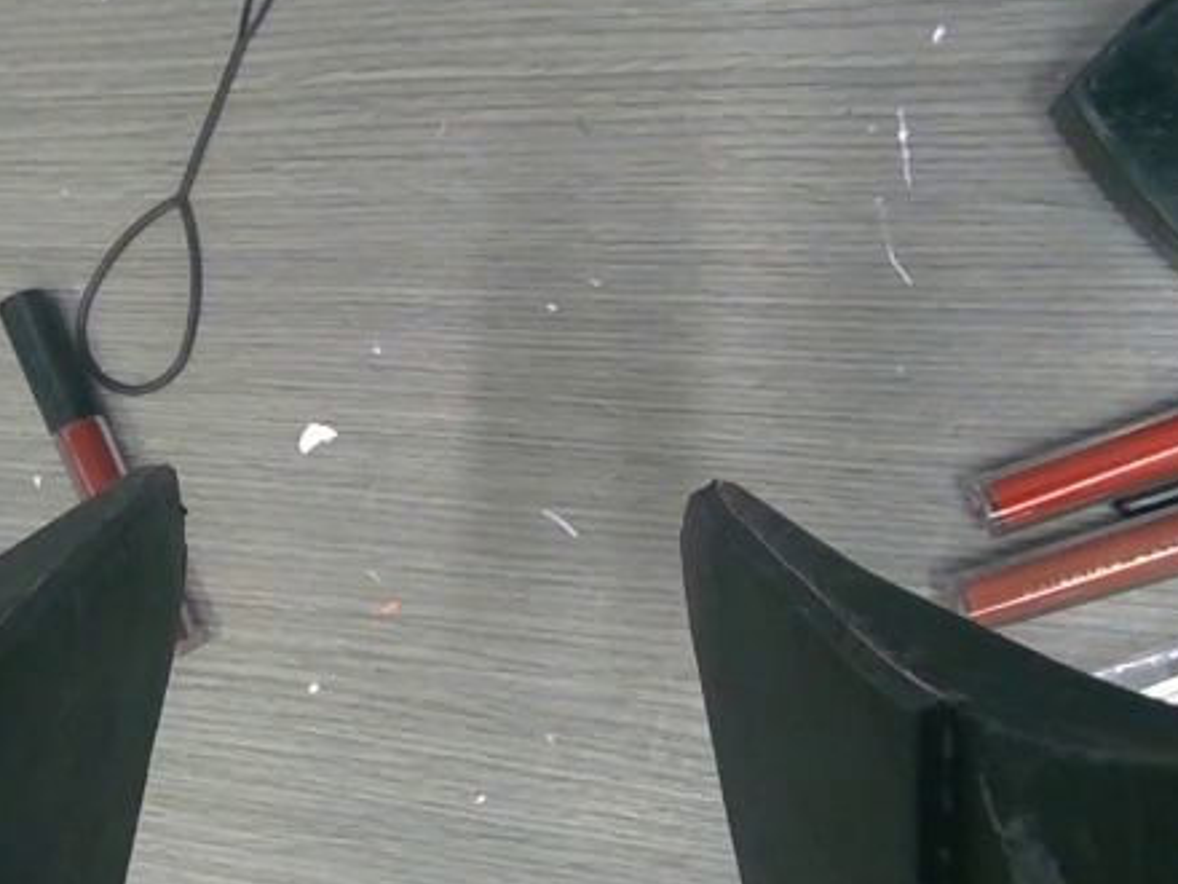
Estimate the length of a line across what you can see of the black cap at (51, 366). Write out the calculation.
Actual span ≈ 3.7 cm
Endpoints: (21, 293), (75, 421)
Span in pixels = √((75 - 21)² + (421 - 293)²) = 139 px
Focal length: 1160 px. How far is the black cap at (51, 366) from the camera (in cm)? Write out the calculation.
Distance from the camera = focal length × actual span / span in pixels = 1160 × 3.7 / 139 = 30.9 cm
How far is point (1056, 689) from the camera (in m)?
0.079
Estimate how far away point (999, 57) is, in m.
0.247
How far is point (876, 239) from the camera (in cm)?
25.4
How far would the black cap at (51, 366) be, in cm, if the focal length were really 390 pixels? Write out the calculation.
Distance from the camera = focal length × actual span / span in pixels = 390 × 3.7 / 139 = 10.4 cm
